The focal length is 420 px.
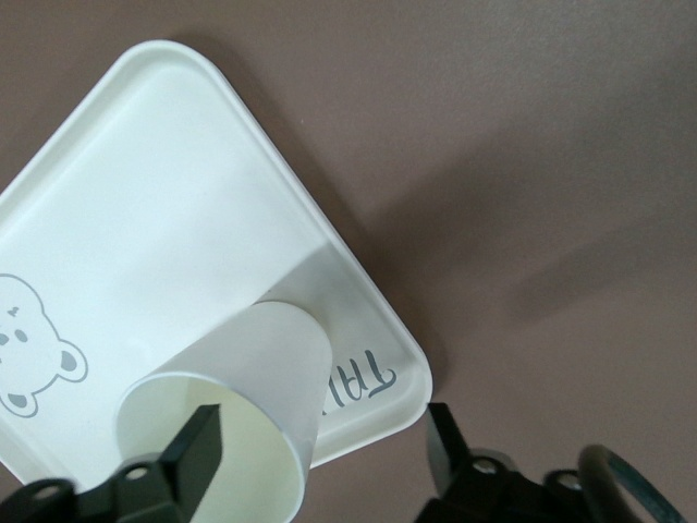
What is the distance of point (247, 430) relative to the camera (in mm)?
185

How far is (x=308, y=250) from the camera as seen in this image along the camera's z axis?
0.200 metres

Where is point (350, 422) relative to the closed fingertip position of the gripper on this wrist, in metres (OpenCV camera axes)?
(0.010, 0.027, 0.065)

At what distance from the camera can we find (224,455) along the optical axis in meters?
0.179

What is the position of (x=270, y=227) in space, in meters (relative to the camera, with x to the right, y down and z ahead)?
(-0.038, -0.017, 0.200)

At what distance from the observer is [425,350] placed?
0.209 m

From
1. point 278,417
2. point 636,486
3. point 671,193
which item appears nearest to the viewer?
point 278,417

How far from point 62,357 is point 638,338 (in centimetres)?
31.9

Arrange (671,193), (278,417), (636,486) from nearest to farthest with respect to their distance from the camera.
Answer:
1. (278,417)
2. (671,193)
3. (636,486)

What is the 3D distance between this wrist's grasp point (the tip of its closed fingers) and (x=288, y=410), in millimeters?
27

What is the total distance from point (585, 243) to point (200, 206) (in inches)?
6.89

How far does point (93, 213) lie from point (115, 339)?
0.250ft

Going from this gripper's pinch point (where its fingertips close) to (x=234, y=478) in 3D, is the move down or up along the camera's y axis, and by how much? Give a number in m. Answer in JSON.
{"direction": "down", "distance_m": 0.028}

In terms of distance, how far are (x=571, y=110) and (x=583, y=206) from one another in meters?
0.039

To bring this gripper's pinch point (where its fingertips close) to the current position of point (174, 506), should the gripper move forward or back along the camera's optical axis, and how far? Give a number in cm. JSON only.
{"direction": "back", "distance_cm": 7.4}

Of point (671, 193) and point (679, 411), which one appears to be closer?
point (671, 193)

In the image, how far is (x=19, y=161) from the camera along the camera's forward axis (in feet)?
0.734

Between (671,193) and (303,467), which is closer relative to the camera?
(303,467)

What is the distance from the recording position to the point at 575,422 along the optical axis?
0.205m

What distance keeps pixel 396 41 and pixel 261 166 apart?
0.254 ft

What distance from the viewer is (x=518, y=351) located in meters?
0.199

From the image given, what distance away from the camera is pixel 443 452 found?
122 millimetres

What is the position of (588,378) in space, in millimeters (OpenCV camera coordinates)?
(111, 54, 196)

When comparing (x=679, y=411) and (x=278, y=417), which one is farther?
(x=679, y=411)

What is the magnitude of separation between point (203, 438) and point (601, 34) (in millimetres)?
197

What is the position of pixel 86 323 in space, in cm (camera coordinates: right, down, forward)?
(-15.6, 3.5, 24.7)

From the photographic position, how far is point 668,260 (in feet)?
0.564
